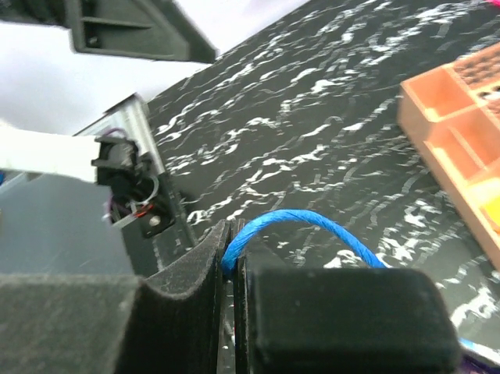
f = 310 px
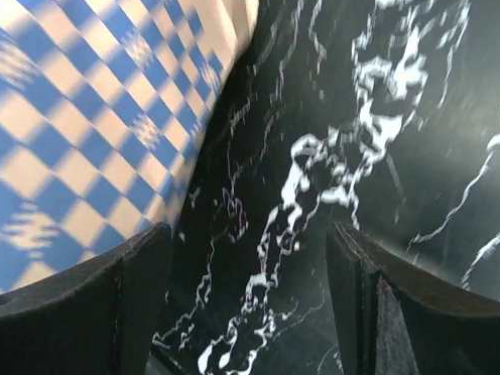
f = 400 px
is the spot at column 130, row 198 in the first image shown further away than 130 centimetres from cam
No.

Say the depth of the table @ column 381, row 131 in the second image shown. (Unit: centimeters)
23.9 centimetres.

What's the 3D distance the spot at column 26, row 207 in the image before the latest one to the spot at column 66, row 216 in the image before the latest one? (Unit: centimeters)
15.0 centimetres.

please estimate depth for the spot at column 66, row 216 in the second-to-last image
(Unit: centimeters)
67.5 centimetres.

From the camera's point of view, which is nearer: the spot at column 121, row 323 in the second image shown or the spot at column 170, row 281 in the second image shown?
The spot at column 121, row 323 in the second image shown.

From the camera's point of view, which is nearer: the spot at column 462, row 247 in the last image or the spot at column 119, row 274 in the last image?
The spot at column 119, row 274 in the last image.

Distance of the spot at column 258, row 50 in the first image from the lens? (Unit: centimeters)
71.6 centimetres.

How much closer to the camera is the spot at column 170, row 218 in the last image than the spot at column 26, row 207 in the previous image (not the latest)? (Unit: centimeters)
54.7 centimetres.

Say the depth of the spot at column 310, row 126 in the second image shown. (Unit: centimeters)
26.1 centimetres.

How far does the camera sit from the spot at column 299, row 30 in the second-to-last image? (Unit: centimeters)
70.3 centimetres.

